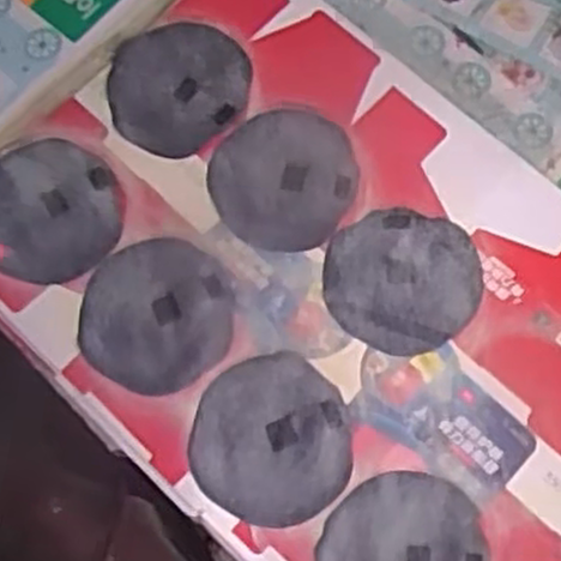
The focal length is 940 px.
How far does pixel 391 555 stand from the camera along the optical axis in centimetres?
82.1

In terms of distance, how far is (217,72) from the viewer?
98.8 centimetres

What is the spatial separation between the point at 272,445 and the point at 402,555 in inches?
5.96

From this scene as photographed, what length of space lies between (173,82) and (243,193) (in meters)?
0.15

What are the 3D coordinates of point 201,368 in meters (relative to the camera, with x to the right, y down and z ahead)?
(-0.073, 0.082, 0.885)

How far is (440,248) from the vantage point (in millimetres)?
902

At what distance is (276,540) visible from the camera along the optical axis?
0.84 metres

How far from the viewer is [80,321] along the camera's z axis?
3.036 feet

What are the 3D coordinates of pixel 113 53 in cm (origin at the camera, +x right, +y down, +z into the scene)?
(-18.1, -24.8, 103.1)

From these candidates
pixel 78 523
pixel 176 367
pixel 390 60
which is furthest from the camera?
pixel 390 60

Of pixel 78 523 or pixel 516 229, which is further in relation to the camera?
pixel 516 229

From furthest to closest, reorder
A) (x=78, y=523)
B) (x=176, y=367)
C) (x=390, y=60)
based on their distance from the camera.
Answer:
(x=390, y=60) > (x=176, y=367) > (x=78, y=523)

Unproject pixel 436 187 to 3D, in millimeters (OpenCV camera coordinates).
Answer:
(157, -93, 930)

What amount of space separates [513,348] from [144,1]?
1.790 ft

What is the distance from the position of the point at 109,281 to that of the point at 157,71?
240 mm

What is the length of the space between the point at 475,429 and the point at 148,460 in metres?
0.30

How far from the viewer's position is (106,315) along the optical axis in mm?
918

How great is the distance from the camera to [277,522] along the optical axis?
2.775 feet

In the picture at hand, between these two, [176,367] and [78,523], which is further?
[176,367]

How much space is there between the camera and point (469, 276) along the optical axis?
2.953ft

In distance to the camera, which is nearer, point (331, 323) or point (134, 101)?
point (331, 323)

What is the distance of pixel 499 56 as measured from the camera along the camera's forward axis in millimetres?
975

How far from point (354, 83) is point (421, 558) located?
1.570 feet
